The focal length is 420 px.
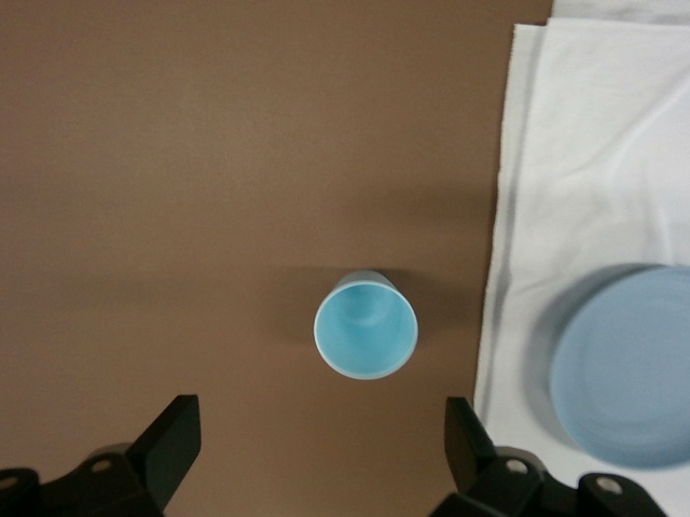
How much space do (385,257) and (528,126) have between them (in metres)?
0.16

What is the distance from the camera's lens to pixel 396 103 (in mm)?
348

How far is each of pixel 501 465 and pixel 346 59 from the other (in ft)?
1.06

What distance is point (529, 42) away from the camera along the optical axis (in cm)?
33.7

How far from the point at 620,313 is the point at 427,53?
285 mm

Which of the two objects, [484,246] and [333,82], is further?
[484,246]

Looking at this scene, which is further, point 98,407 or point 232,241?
point 98,407

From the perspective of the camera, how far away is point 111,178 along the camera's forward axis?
361mm

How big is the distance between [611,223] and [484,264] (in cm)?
11.5

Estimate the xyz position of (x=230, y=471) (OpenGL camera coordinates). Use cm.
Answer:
(-11.7, -20.7, -41.2)

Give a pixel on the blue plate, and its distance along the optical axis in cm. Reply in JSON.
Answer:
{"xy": [632, 366], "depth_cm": 38.4}

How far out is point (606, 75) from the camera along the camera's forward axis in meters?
0.34

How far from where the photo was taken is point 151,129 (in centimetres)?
35.3

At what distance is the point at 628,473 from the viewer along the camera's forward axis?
1.313 feet

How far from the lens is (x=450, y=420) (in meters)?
0.14

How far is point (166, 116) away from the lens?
351mm

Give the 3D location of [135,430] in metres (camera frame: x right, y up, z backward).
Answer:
(-0.208, -0.163, -0.405)

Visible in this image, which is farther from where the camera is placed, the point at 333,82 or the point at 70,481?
the point at 333,82
